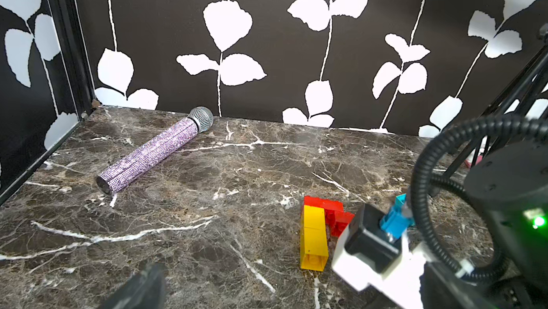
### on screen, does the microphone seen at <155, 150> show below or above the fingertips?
above

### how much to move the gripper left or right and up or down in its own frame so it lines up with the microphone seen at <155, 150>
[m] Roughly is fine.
0.22 m left / 0.15 m down

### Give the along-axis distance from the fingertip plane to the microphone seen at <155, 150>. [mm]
313 mm

